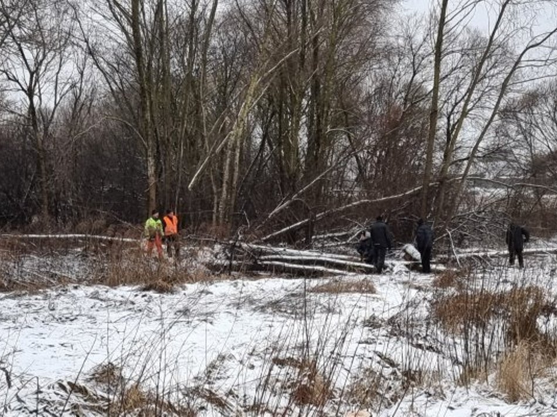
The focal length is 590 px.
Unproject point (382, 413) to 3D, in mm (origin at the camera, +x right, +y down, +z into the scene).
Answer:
(907, 1791, 5160)

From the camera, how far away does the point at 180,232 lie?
14.1 metres

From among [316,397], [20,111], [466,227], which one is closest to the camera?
[316,397]

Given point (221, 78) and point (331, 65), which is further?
point (221, 78)

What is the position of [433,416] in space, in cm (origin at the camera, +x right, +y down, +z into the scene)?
(133, 179, 512)

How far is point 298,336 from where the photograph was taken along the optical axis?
632 cm

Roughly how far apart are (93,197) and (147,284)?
77.0ft

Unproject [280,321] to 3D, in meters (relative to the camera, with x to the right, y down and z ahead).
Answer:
(0.02, 1.43, 7.43)

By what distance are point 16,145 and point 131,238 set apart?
74.2ft

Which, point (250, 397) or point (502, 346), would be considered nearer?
point (250, 397)

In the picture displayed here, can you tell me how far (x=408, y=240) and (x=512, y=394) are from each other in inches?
511

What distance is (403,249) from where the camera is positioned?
16.0 metres

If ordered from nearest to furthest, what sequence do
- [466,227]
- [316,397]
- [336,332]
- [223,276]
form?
[316,397] < [336,332] < [223,276] < [466,227]

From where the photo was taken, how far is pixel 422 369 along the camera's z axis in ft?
19.8

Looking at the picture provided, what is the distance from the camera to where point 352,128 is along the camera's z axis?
886 inches

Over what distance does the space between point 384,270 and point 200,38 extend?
12.5 metres

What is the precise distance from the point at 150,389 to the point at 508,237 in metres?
12.5

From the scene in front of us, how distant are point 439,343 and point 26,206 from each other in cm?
2686

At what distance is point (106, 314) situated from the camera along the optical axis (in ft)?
25.5

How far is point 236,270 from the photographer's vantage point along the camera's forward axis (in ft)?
43.2

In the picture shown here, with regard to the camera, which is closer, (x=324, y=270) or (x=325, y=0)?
(x=324, y=270)

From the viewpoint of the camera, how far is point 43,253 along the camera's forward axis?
12625 millimetres

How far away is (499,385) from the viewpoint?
5631mm
